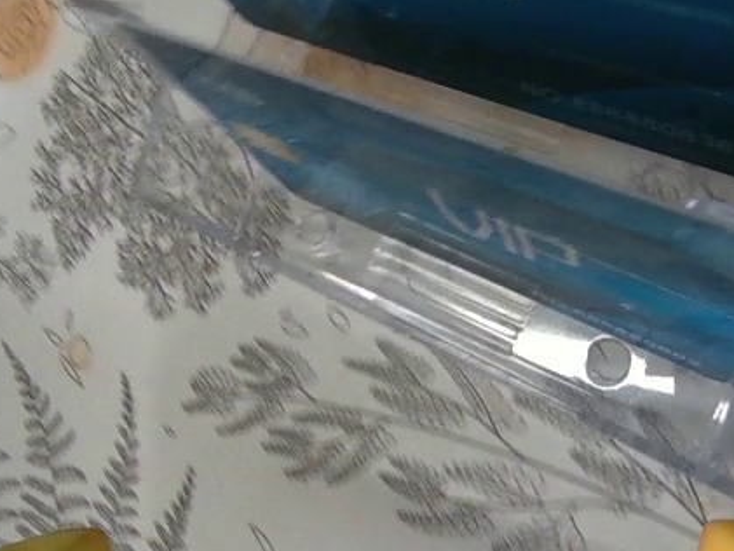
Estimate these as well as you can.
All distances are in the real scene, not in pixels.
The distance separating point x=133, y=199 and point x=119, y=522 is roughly 2.9 inches.
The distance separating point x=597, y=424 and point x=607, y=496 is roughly 0.5 inches.
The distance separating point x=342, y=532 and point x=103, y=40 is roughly 5.1 inches.
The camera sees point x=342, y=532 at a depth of 5.1 inches.
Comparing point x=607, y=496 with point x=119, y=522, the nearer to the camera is point x=607, y=496.
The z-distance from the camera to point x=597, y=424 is 4.3 inches.
